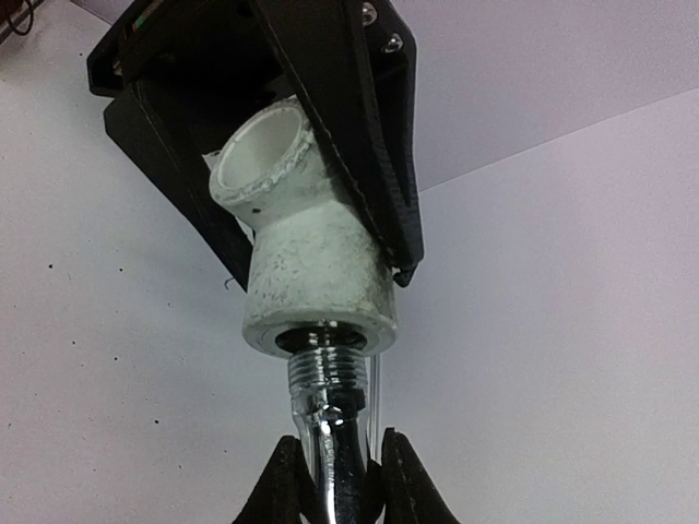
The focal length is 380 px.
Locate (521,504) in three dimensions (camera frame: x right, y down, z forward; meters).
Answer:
(0.262, 0.353, 0.426)

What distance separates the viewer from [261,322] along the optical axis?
84mm

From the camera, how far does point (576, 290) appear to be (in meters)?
0.50

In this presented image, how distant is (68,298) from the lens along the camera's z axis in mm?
304

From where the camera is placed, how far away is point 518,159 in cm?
65.5

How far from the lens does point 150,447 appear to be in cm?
32.5

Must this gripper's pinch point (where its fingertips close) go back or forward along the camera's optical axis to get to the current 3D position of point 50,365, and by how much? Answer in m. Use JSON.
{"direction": "forward", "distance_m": 0.178}

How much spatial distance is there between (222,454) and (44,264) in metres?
0.29

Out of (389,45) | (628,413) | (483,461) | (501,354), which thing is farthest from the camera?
(501,354)

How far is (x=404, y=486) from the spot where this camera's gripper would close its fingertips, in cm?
2.9

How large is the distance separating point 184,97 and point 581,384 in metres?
0.57

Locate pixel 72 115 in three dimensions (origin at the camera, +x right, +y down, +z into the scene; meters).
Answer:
(-0.315, -0.173, 0.340)

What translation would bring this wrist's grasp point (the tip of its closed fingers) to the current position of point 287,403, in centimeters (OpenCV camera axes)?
(-7.5, 14.0, 39.0)

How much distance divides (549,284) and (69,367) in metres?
0.64

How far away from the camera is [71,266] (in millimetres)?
314

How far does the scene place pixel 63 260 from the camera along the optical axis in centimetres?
30.9

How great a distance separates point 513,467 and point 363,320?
1.769 feet

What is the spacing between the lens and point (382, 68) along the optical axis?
0.11 metres

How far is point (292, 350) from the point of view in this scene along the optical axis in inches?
3.52

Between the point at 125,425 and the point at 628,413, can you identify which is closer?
the point at 125,425

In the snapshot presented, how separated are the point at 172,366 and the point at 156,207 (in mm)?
186

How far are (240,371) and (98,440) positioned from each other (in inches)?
7.72

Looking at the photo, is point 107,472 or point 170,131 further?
point 107,472

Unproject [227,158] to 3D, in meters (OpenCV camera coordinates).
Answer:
(-0.030, -0.027, 0.093)

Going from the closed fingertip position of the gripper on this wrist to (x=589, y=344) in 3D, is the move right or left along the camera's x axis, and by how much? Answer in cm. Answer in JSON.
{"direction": "right", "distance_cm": 36.0}

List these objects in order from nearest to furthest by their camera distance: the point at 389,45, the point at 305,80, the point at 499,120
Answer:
the point at 305,80 → the point at 389,45 → the point at 499,120

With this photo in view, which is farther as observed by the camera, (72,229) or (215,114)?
(72,229)
